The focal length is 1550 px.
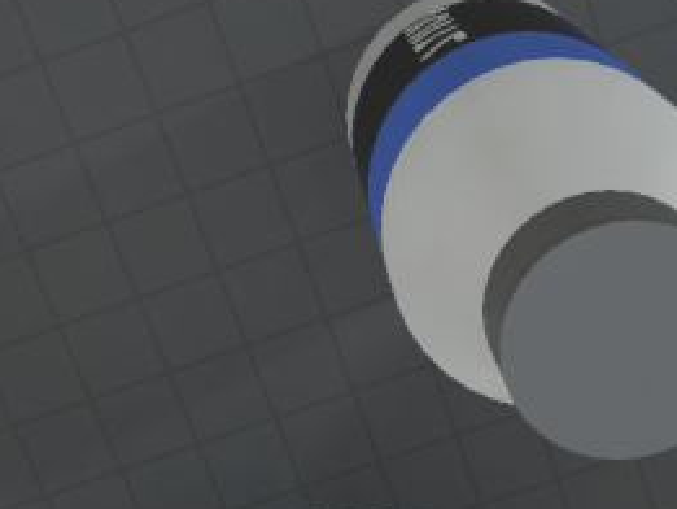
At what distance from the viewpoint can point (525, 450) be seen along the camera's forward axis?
320mm

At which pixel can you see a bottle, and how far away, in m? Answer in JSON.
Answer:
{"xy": [551, 224], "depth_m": 0.186}

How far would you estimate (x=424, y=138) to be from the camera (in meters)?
0.216

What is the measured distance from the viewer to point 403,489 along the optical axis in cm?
32.1

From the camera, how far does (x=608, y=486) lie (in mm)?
324
